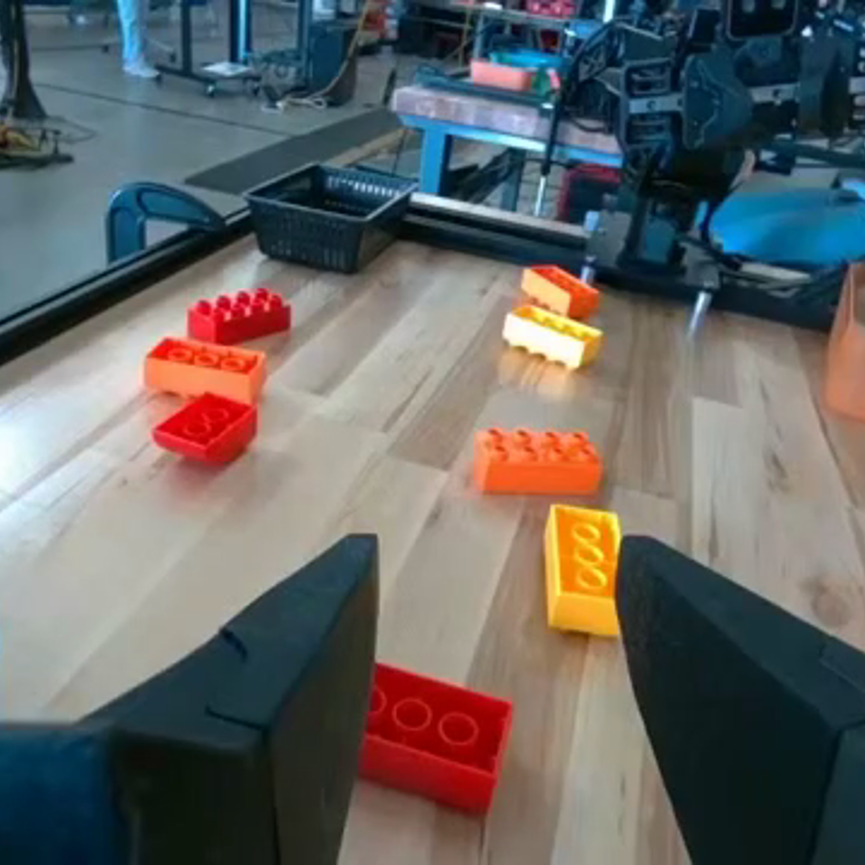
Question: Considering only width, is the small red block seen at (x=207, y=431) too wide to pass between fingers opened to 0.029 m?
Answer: yes

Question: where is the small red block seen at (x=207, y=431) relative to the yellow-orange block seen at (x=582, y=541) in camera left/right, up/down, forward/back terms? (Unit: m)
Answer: left: 0.182 m / up: 0.051 m / forward: 0.036 m

